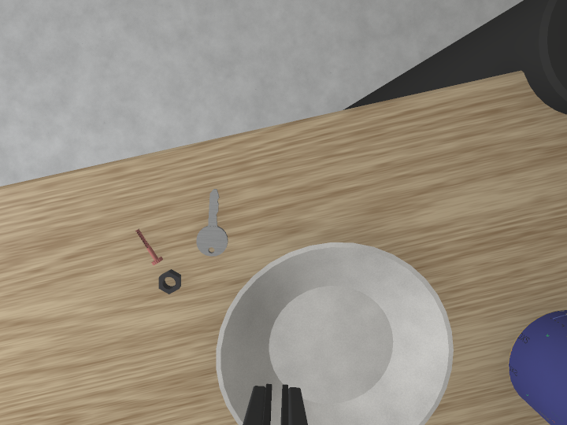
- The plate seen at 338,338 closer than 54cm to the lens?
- Yes.
